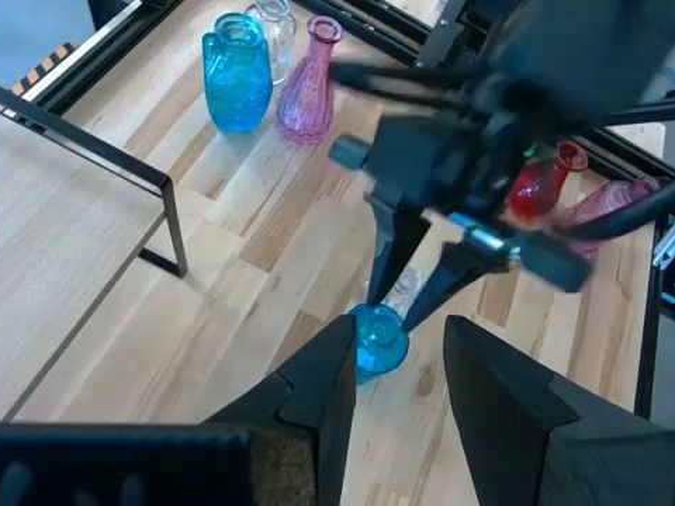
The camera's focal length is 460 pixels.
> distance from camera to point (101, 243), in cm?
31.0 centimetres.
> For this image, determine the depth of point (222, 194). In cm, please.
50.7 centimetres.
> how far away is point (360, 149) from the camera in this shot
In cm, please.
30.2 centimetres.
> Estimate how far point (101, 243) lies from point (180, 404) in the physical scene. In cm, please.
17.8 centimetres.
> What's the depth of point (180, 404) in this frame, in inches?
16.4 inches.
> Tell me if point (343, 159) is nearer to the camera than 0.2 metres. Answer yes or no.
No.
